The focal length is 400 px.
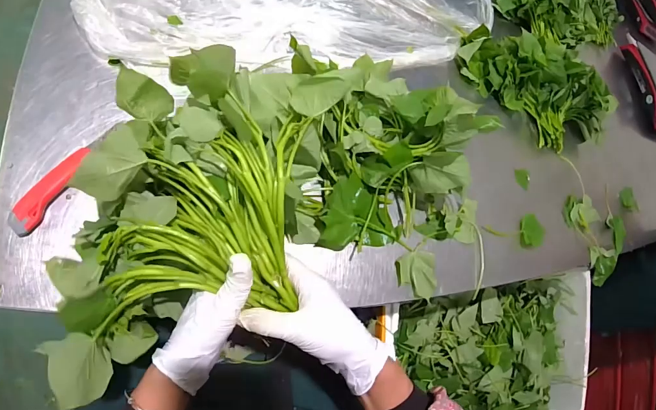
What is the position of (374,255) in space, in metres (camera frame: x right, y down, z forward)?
(0.063, 0.067, 0.523)

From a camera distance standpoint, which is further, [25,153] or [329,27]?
[329,27]

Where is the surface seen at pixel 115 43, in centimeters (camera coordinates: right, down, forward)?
(-28.9, -22.5, 46.0)

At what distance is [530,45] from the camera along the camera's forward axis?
64.5 cm

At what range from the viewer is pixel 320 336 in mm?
329

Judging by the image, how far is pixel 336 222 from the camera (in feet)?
1.556

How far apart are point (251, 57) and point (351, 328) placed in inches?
15.85

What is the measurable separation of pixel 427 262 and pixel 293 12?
16.91 inches

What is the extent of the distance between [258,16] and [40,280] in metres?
0.481

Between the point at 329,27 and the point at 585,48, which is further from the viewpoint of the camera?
the point at 585,48

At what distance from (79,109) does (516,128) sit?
767 millimetres

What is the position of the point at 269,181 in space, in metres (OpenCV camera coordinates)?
(-0.049, -0.020, 0.332)

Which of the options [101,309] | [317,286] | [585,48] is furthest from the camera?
[585,48]

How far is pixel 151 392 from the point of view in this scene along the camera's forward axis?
29.2 centimetres

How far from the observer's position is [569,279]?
0.899 meters

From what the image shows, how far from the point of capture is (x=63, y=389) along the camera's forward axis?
0.775 ft

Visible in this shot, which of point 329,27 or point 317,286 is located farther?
point 329,27

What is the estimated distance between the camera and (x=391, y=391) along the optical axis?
341 mm

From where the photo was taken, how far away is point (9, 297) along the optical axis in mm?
351

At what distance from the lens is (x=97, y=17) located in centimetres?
44.4

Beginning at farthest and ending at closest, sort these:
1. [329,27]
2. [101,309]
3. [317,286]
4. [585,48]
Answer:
[585,48]
[329,27]
[317,286]
[101,309]

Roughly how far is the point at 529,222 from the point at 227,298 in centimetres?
52.8

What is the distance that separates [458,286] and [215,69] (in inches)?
17.51
